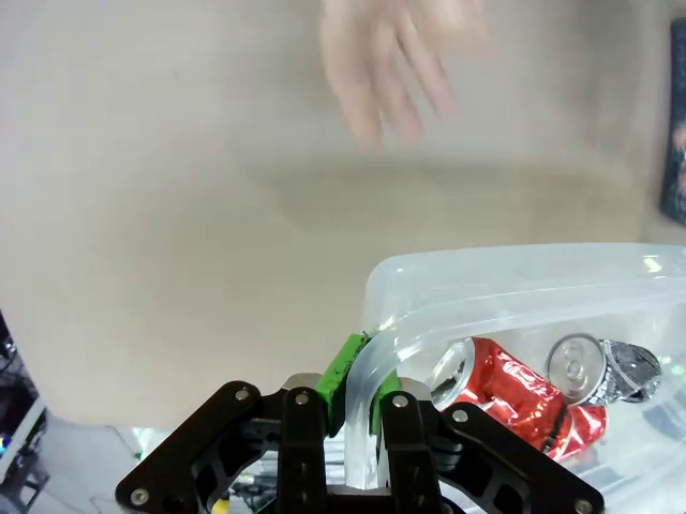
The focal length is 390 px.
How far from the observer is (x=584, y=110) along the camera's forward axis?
1.131ft

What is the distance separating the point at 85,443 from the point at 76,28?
7.187 ft

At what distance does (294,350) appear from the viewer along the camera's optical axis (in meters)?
0.429

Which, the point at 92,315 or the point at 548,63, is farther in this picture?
the point at 92,315

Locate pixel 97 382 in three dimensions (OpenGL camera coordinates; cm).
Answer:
(-32.8, -16.1, -43.0)

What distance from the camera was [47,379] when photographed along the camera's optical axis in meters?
0.425

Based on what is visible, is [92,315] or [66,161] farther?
[92,315]

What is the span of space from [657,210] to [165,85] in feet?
1.988

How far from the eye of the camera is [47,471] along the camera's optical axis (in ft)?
5.777

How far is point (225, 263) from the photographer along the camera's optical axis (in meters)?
0.381

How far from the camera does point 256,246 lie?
377 mm

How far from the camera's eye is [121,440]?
5.410 feet

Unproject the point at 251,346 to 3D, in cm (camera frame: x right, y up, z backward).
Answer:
(-10.3, -9.4, -42.2)

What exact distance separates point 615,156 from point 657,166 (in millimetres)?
88

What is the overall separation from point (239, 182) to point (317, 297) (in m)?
0.142

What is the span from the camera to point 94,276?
0.373m

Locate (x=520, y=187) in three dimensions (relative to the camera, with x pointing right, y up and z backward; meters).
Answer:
(0.186, 0.078, -0.375)

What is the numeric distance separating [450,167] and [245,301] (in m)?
0.249

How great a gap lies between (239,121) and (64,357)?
0.382 m

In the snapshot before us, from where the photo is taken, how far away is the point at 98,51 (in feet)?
0.922

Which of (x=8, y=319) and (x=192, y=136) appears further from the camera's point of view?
(x=8, y=319)
